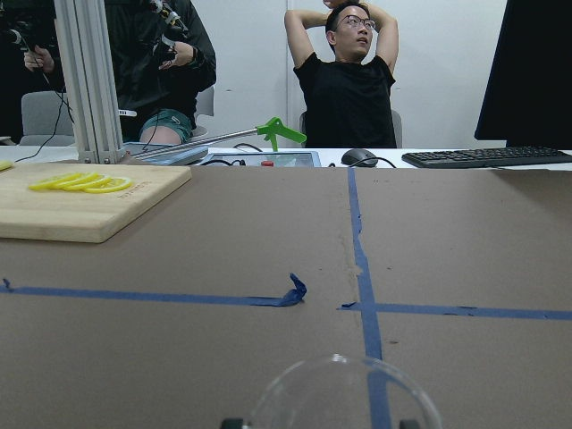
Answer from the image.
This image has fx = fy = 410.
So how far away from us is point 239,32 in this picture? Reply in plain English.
Point 239,32 sits about 2390 millimetres away.

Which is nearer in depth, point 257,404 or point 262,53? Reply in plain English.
point 257,404

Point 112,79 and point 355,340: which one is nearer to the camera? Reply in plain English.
That would be point 355,340.

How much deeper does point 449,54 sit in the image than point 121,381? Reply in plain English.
Roughly 2127 millimetres farther from the camera.

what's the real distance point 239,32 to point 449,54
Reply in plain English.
About 1202 millimetres, straight-line.

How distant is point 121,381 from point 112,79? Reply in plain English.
About 545 millimetres, straight-line.

